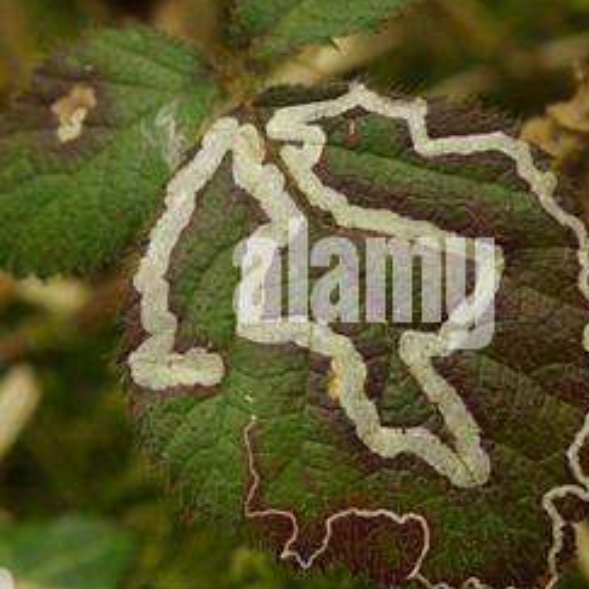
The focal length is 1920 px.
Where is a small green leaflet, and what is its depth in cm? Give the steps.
Pixel: (379, 369)
Edges: (214, 122), (553, 587)
Apparent size = sqrt((553 - 214)**2 + (587 - 122)**2) = 575 px
True size ~ 3.9 cm
Distance from the camera = focal length * true size / apparent size = 1920 * 3.9 / 575 = 13.0 cm
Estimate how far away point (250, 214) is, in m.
0.136
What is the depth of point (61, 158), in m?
0.145
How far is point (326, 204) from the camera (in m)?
0.135
